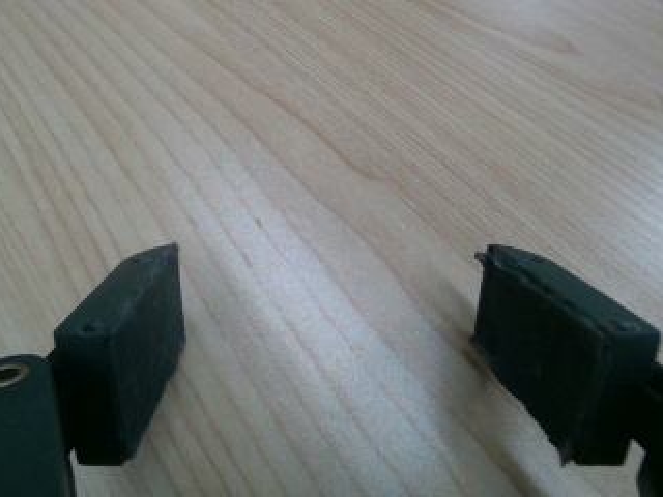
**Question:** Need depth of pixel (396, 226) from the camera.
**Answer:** Looks like 12.2 cm.

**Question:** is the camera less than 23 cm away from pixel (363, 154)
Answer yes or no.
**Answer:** yes

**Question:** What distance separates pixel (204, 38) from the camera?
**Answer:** It's roughly 15.5 cm from the lens.

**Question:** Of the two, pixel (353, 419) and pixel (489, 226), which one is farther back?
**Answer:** Pixel (489, 226) is farther.

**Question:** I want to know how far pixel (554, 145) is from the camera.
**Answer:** 14.0 cm from the camera.

